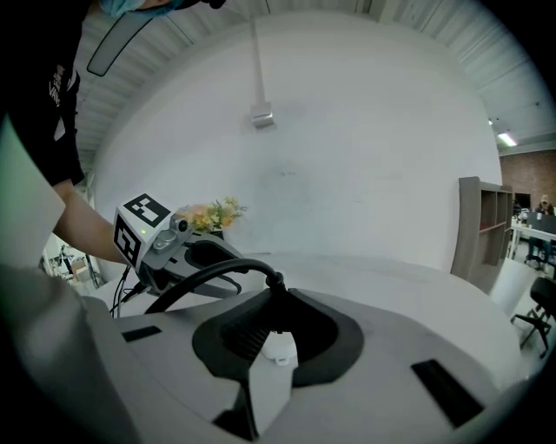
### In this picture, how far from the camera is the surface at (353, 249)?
50.2 cm

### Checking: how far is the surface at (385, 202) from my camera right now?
45.4 cm

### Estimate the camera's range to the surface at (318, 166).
48.0 cm

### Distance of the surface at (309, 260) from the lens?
47.5 cm

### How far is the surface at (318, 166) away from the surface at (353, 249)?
36.6 cm

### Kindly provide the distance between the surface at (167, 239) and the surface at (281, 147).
49.8 cm

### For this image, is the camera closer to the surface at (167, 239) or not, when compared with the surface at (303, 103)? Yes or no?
yes

